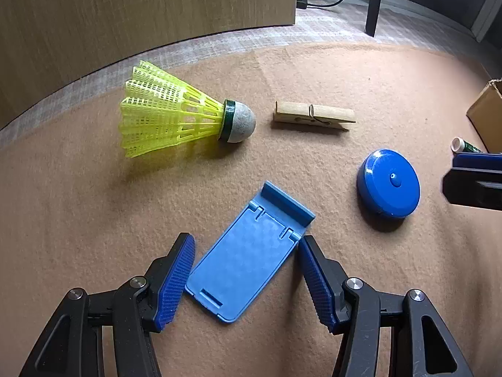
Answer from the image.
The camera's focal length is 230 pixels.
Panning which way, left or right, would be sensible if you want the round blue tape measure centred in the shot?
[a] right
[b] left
[a] right
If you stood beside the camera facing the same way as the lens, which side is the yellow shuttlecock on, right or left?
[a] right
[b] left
[b] left
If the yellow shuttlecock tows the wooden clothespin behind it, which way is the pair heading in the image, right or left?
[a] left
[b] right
[a] left
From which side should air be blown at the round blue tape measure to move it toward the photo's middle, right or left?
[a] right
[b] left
[a] right
